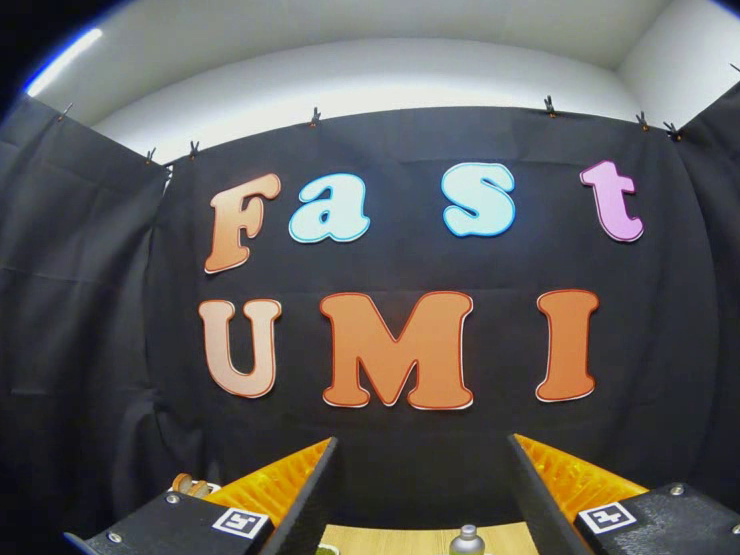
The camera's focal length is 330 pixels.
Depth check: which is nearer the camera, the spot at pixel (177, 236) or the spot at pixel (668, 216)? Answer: The spot at pixel (668, 216)
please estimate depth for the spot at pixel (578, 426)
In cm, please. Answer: 60.8 cm
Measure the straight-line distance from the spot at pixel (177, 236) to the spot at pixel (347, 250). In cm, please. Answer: 64.5 cm
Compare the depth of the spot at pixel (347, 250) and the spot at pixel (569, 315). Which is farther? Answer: The spot at pixel (347, 250)
